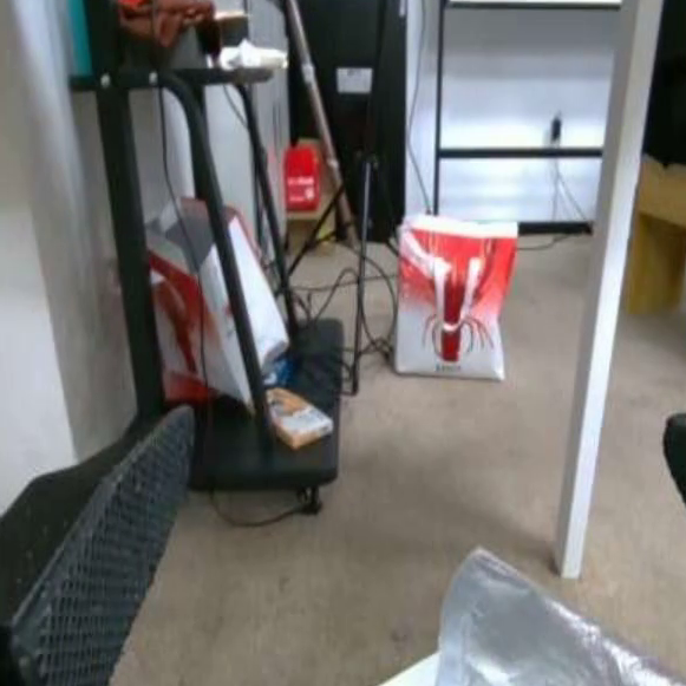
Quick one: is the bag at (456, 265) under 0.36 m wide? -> yes
